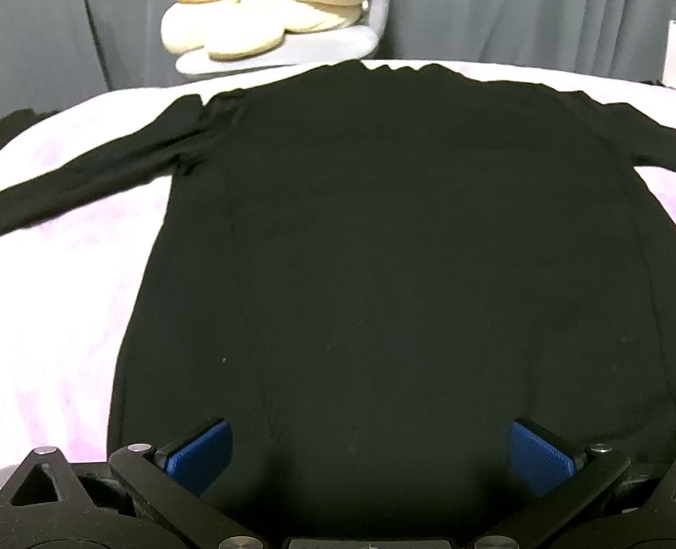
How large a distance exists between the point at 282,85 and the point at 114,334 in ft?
0.99

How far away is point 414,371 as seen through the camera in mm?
192

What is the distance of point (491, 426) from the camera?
170 mm

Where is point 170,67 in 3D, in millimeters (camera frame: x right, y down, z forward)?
(-509, -635, 1146)

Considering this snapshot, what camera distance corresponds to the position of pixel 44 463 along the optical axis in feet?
0.25

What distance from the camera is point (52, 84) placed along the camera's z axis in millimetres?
1204

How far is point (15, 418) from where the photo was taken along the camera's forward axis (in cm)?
23.7

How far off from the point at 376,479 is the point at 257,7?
3.445 feet

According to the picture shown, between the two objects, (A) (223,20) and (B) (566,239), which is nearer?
(B) (566,239)

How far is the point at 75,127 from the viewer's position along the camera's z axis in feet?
1.75

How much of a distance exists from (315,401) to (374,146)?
21.1 cm

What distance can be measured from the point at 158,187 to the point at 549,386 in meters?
0.37

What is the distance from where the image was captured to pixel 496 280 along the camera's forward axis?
0.735 feet

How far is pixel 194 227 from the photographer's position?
28.1cm

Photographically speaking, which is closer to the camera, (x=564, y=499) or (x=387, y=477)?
(x=564, y=499)

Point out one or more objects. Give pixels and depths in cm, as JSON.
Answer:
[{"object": "pale chair", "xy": [280, 48], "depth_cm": 85.4}]

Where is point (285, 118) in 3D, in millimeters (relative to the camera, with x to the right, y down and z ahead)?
(-49, -141, 376)
